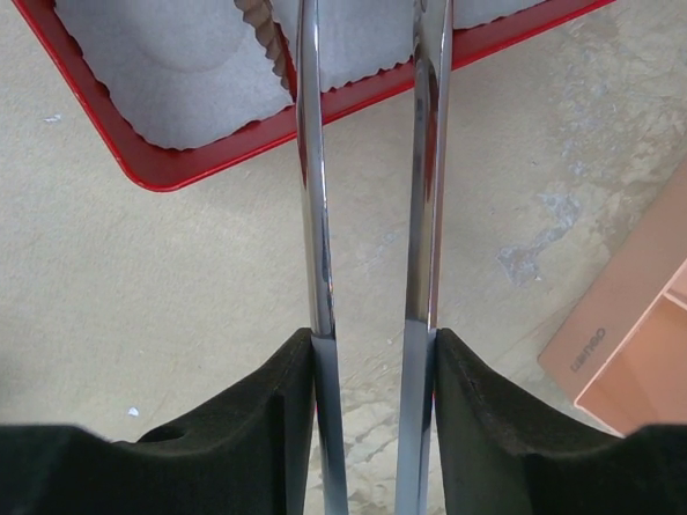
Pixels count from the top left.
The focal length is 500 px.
The distance from the camera to the red box seen at 164,170 is 17 centimetres.
In the left-right direction, the red box seen at 164,170 is displaced from the claw by 7 centimetres left.
